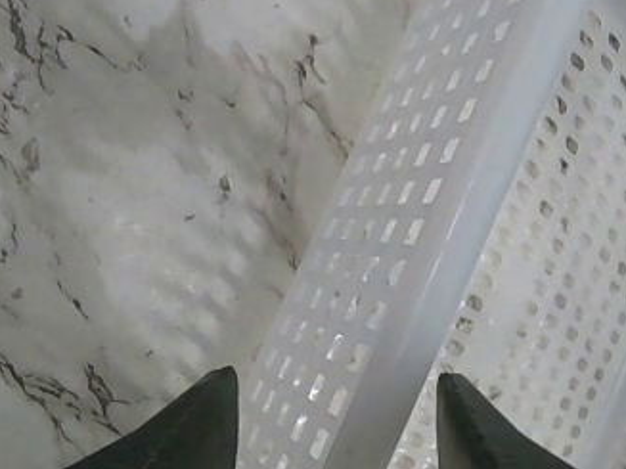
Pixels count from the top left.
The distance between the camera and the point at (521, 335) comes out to 31.1 centimetres.
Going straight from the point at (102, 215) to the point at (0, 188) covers 2.6 centimetres.
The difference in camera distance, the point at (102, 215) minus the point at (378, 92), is -4.3 centimetres.
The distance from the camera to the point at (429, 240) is 16.1 centimetres.
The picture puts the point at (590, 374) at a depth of 34.1 centimetres.
